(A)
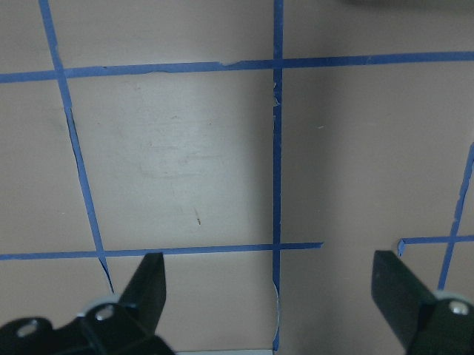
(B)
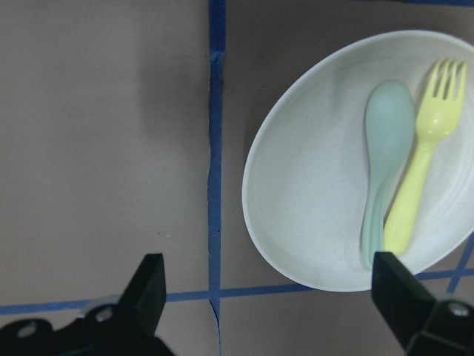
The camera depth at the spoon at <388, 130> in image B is 23.9 centimeters.
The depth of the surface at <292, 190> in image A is 44.1 centimeters.
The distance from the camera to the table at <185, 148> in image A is 41.6 centimeters.
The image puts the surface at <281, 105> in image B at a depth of 21.6 centimeters.
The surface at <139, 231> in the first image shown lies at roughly 45.9 centimeters from the camera.
